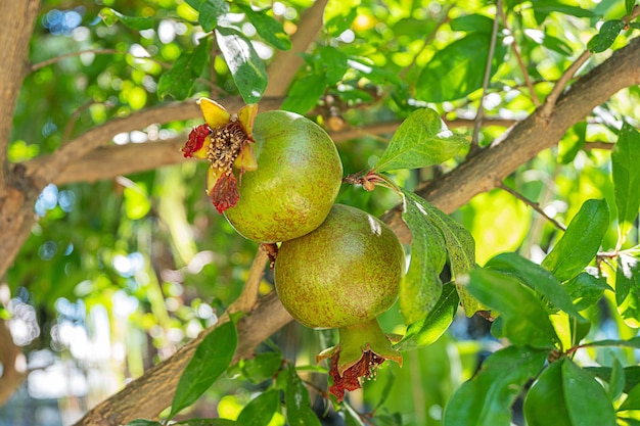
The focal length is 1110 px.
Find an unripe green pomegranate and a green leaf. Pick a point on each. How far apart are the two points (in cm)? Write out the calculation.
Unripe green pomegranate: pixel (344, 288), depth ≈ 63.5 cm
Green leaf: pixel (421, 265), depth ≈ 56.4 cm
Offset in the image plane ≈ 4.2 cm
Depth offset = 63.5 - 56.4 = 7.1 cm
Straight-line distance = √(offset in the image plane² + depth offset²) = √(4.2² + 7.1²) = 8.2 cm
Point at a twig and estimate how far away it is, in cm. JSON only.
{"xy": [75, 54], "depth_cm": 90.7}
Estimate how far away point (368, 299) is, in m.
0.641
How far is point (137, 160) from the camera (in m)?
1.089
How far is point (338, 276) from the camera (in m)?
0.634
